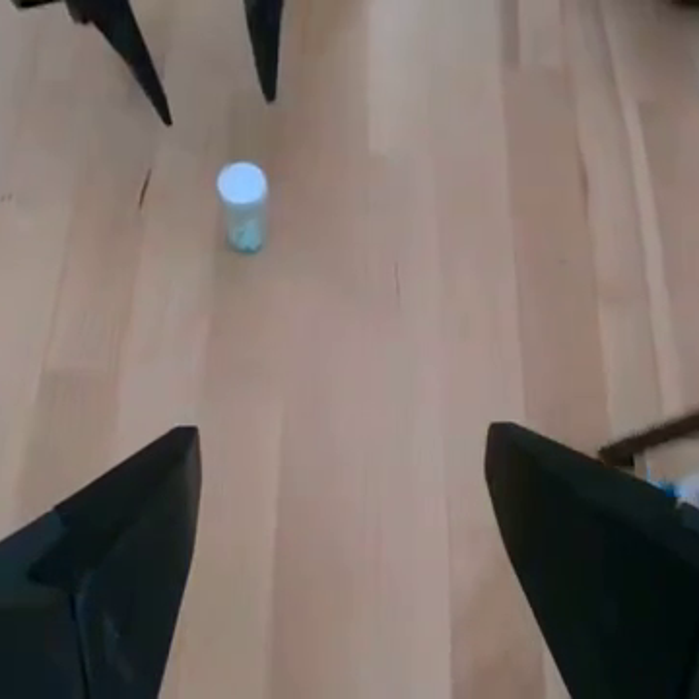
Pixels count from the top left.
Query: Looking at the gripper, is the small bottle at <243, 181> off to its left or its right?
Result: Left, as far as I can tell.
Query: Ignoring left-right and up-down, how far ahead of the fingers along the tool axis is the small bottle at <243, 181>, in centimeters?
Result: About 25.6 centimeters.
